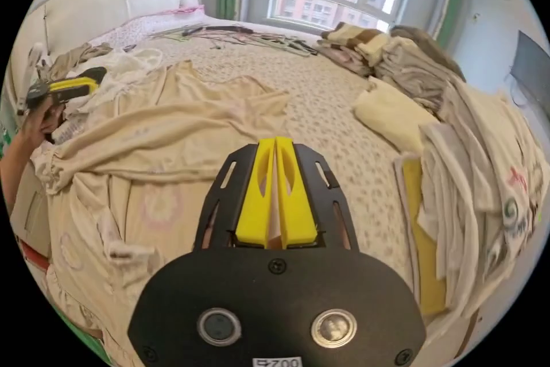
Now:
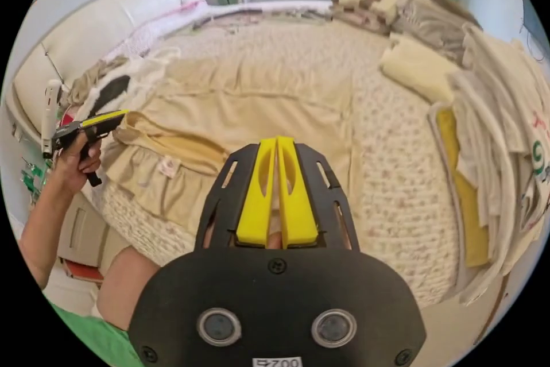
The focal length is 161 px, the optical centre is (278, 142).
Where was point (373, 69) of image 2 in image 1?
[346, 111]
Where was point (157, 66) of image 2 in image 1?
[135, 66]
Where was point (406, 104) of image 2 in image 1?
[373, 151]
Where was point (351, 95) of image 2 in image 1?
[318, 135]
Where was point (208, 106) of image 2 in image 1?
[170, 123]
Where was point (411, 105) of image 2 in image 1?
[378, 152]
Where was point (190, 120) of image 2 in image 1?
[149, 134]
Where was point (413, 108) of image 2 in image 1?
[379, 156]
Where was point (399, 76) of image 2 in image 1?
[371, 121]
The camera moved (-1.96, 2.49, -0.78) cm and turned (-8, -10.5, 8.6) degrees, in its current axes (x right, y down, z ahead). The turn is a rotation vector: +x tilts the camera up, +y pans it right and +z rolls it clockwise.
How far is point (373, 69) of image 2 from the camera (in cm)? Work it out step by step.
Match in image 1: (346, 111)
Lens distortion: too large to triangulate
Estimated depth ~ 38.4 cm
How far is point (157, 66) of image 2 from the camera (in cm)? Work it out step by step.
Match in image 1: (135, 66)
Lens distortion: too large to triangulate
Estimated depth ~ 46.4 cm
